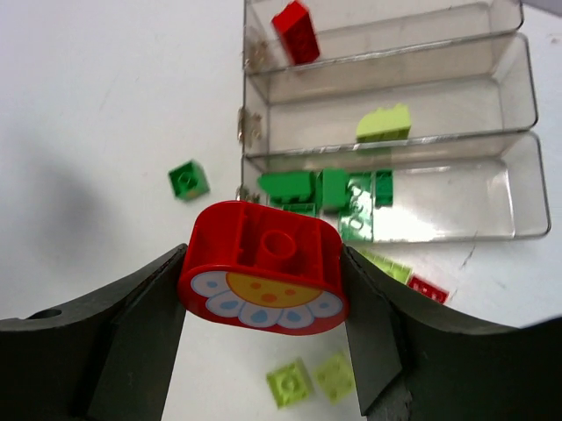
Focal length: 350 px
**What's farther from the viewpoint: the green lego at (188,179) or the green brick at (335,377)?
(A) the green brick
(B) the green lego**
(B)

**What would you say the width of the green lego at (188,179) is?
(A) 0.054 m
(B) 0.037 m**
(B)

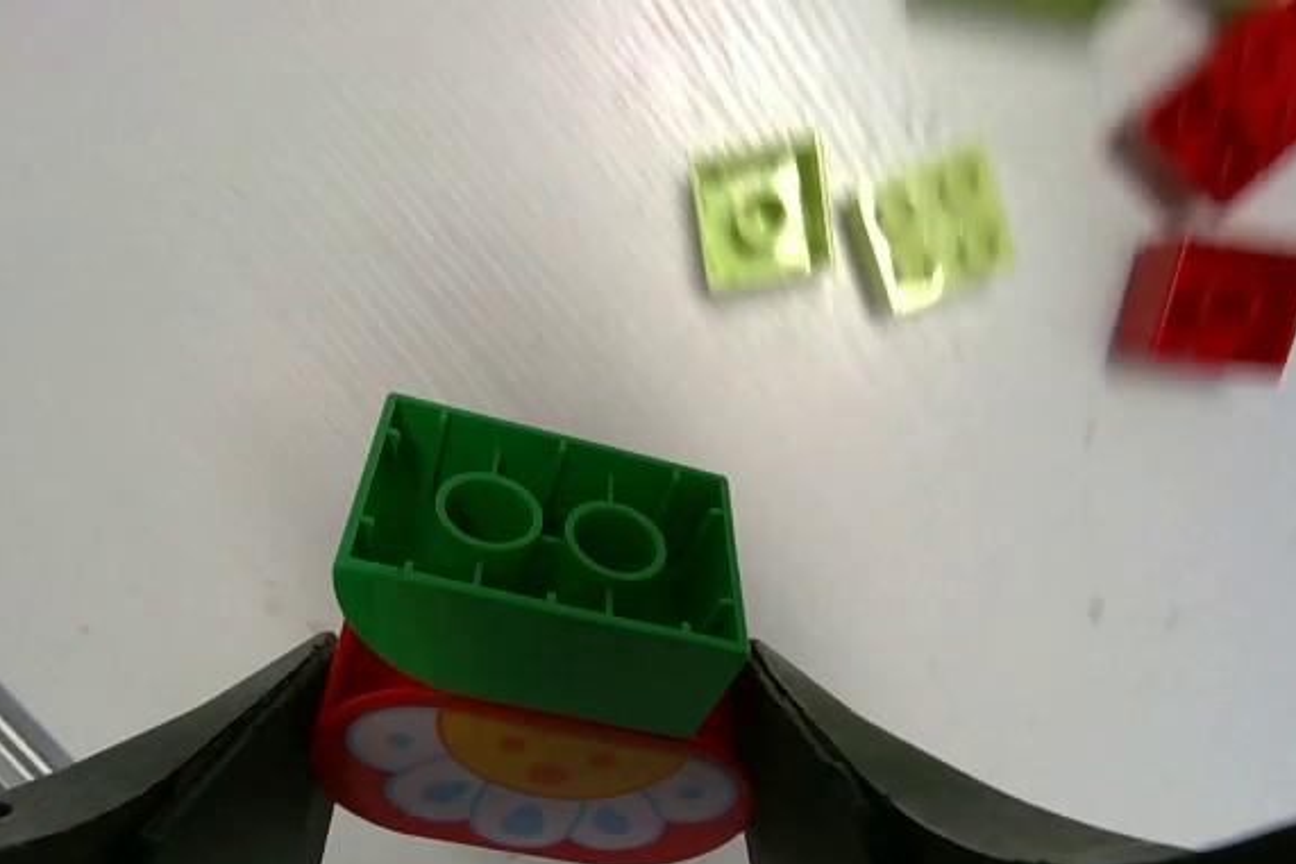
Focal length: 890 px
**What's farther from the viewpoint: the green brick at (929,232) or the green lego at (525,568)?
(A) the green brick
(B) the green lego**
(A)

